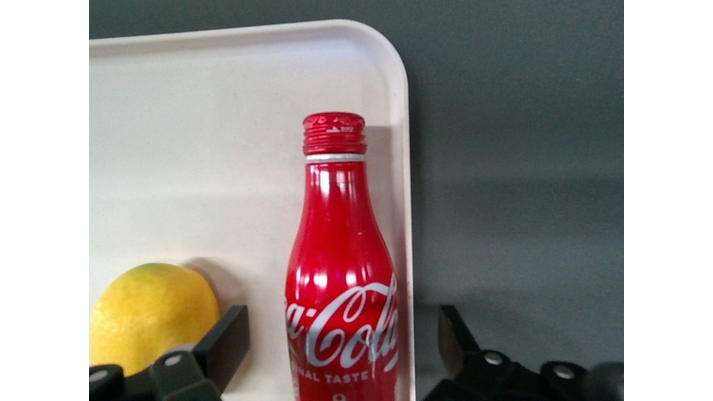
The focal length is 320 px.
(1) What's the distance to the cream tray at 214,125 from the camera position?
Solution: 17.9 centimetres
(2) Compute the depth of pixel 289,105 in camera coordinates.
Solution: 17.5 centimetres
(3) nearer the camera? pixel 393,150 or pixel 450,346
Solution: pixel 450,346
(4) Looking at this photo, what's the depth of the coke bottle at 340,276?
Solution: 12.9 centimetres
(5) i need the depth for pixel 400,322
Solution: 17.6 centimetres
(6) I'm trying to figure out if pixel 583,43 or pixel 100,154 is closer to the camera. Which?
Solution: pixel 583,43
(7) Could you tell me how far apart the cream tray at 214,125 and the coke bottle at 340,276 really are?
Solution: 11.5 centimetres
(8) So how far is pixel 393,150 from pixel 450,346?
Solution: 9.9 centimetres
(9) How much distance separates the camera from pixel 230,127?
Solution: 17.9 centimetres
